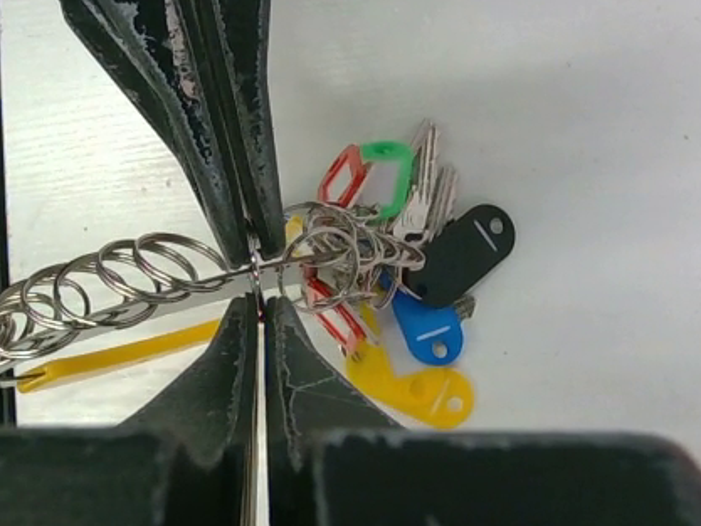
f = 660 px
Input: If fog creeps into the image from the top edge, which of the black tag at x=471, y=242 or the yellow tag at x=434, y=397 is swallowed first?
Output: the black tag
Input: If a tag for the gripper must sit beside it facing the yellow tag at x=434, y=397, should it go on the gripper's left or right side?
Output: right
